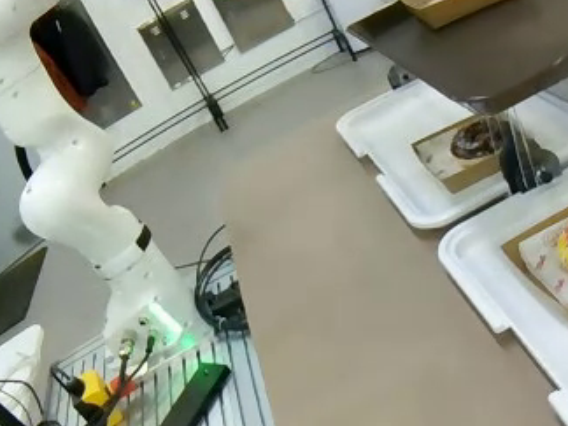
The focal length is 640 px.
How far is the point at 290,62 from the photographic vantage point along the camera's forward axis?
426.1 centimetres

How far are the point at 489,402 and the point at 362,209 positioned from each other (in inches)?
16.61

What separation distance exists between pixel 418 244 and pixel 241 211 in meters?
0.398

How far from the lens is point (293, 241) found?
36.28 inches

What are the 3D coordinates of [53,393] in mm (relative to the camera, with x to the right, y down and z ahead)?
(-476, 347, 1197)

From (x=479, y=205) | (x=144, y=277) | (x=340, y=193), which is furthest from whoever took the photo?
(x=144, y=277)

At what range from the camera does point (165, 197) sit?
11.809ft

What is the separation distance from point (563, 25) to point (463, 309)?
309 mm

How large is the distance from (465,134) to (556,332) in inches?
15.88

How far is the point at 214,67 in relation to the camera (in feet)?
13.738

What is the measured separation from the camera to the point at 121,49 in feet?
13.217

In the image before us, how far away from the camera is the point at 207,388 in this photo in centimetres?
96.2

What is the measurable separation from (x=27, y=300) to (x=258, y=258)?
9.799 feet

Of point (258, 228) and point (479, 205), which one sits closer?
point (479, 205)

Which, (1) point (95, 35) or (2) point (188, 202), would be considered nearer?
(2) point (188, 202)

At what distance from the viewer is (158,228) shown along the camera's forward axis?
3.259 meters

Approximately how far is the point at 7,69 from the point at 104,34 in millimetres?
3292

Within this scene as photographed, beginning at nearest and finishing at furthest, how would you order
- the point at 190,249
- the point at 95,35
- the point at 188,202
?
1. the point at 190,249
2. the point at 188,202
3. the point at 95,35

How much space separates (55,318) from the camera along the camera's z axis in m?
3.096

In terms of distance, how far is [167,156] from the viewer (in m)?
4.184

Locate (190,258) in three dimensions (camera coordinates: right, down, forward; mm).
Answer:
(-422, 197, 2830)

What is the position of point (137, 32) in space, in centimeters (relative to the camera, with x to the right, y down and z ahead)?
(-97.6, -118.2, 400.2)

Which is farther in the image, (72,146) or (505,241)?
(72,146)
